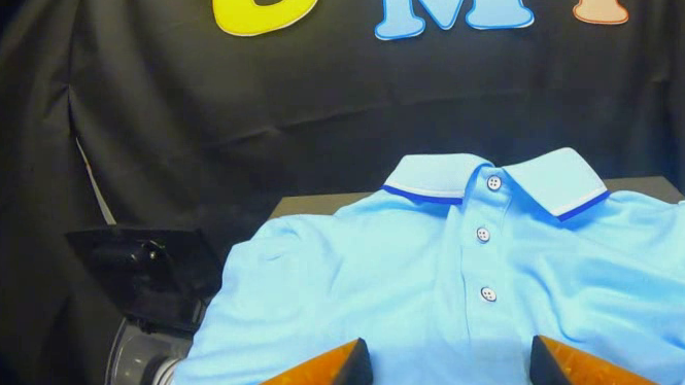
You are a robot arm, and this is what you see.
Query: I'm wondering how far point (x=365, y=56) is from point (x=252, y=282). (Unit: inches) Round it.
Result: 25
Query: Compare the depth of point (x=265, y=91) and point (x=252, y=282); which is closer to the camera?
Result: point (x=252, y=282)
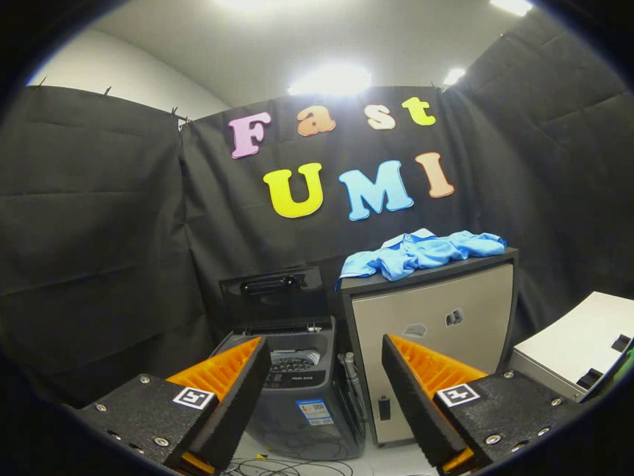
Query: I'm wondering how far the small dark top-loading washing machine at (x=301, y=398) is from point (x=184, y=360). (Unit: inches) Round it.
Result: 30
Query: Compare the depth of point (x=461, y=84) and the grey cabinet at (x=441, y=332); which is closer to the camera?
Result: grey cabinet at (x=441, y=332)
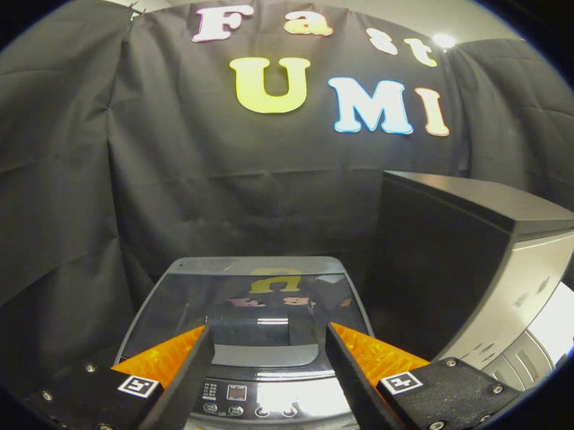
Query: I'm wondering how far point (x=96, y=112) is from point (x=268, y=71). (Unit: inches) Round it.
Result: 27
